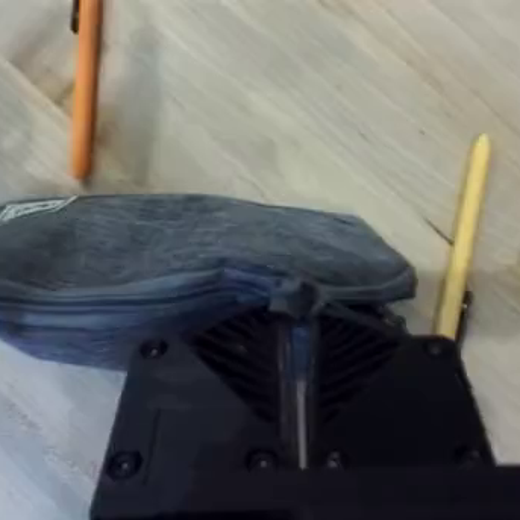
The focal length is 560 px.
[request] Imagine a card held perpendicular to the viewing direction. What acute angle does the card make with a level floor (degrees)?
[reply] 7
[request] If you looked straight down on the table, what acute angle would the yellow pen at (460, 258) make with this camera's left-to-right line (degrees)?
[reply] 78
